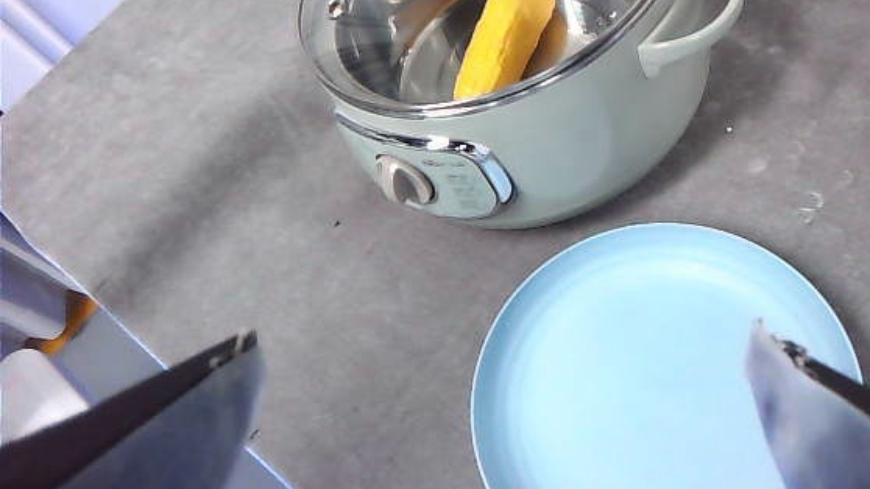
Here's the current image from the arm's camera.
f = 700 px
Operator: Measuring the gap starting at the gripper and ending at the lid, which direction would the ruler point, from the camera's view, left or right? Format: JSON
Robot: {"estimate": "left"}
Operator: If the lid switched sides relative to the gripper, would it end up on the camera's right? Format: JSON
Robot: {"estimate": "yes"}
